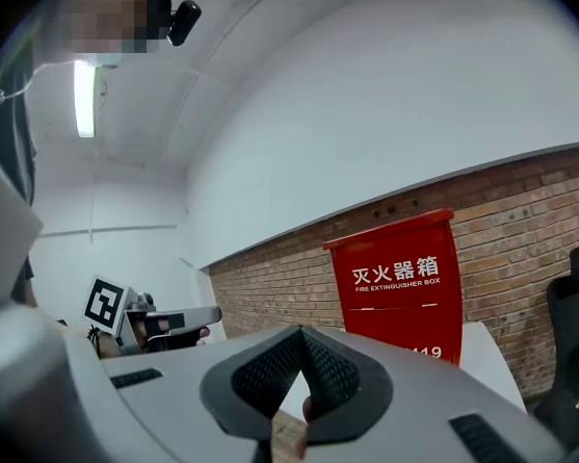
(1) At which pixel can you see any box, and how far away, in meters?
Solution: (401, 286), 0.327 meters
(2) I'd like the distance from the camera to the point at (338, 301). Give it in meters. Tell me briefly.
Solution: The depth is 0.874 meters.
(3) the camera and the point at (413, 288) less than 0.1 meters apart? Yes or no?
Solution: no
